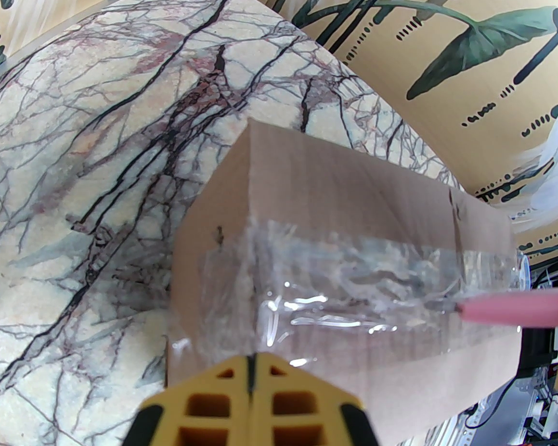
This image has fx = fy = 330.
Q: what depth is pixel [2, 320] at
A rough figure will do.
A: 16 centimetres
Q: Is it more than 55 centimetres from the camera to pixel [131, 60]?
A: no
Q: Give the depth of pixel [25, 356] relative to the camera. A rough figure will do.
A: 17 centimetres
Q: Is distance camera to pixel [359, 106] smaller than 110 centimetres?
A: yes
